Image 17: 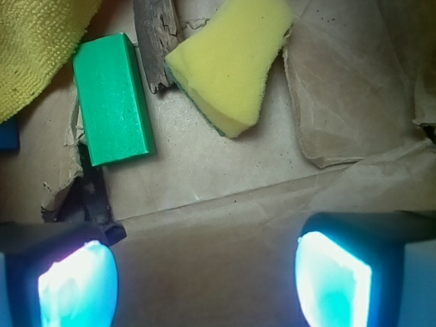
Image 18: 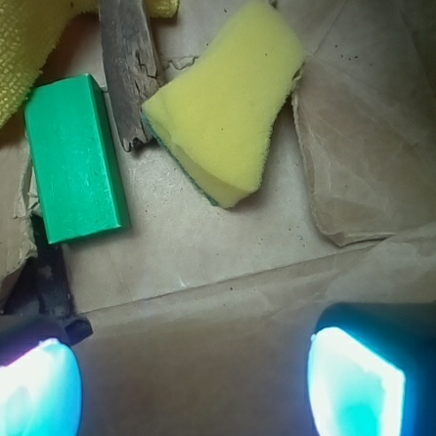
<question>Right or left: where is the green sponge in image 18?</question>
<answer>Left.</answer>
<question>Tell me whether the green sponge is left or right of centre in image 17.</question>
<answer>Left.</answer>
